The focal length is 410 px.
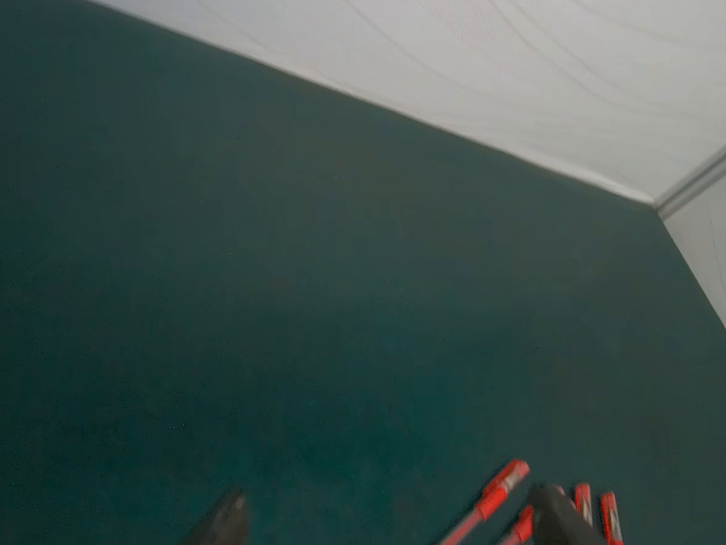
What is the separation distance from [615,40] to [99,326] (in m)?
0.635

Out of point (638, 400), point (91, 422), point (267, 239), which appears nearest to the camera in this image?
point (91, 422)

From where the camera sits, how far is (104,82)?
0.382 metres

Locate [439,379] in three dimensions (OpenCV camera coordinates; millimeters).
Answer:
(68, 87, 355)

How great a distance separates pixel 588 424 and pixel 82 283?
17.52 inches

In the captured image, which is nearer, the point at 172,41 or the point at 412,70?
the point at 172,41

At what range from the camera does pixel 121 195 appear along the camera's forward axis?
1.083 feet

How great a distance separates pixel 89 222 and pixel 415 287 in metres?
0.267

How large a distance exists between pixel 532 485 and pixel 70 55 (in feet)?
1.735

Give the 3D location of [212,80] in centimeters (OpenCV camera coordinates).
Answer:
(-15.3, -18.3, 43.7)

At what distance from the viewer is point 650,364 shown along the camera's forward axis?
0.487 m

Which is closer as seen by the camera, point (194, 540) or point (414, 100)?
point (194, 540)

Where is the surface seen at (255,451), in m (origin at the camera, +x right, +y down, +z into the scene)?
(-0.068, 0.108, 0.269)

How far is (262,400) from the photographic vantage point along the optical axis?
28.8cm

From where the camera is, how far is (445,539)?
28.4 centimetres

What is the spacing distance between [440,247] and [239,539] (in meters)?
0.381

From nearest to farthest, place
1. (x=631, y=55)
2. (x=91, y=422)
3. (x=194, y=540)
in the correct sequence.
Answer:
(x=194, y=540)
(x=91, y=422)
(x=631, y=55)

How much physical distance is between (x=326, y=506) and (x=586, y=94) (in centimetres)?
59.8

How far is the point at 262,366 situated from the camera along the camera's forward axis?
30.1 centimetres

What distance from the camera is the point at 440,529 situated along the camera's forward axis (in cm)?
28.6

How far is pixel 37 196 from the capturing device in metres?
0.305

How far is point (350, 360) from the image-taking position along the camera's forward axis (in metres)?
0.330
